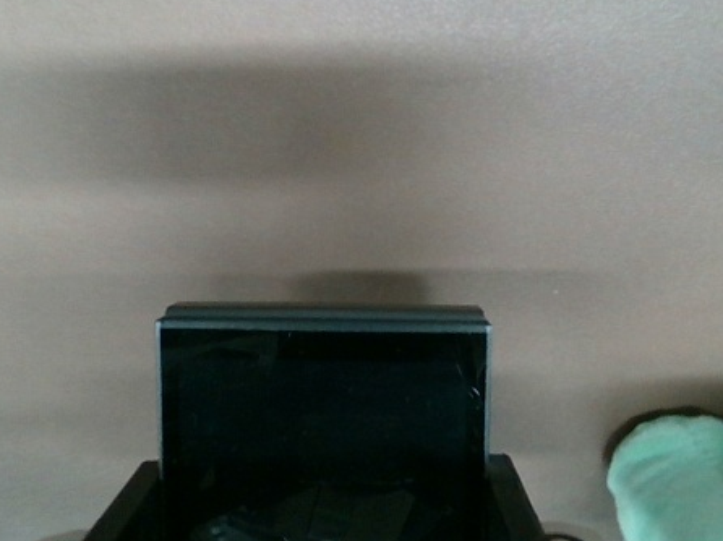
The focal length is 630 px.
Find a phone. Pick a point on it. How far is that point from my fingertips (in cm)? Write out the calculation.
Where the fingertips would meet: at (325, 478), depth: about 16.4 cm
Phone: at (325, 430), depth: about 13.6 cm
Ahead = object depth - fingertip depth = 13.6 - 16.4 = -2.8 cm
Right of the fingertips: about 0.2 cm
Down from the fingertips: about -2.1 cm
Total distance = sqrt(ahead^2 + right^2 + down^2) = sqrt((-2.8)^2 + 0.2^2 + (-2.1)^2) = 3.5 cm
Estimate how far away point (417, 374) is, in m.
0.13
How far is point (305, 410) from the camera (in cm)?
13.6
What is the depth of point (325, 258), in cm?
16.9
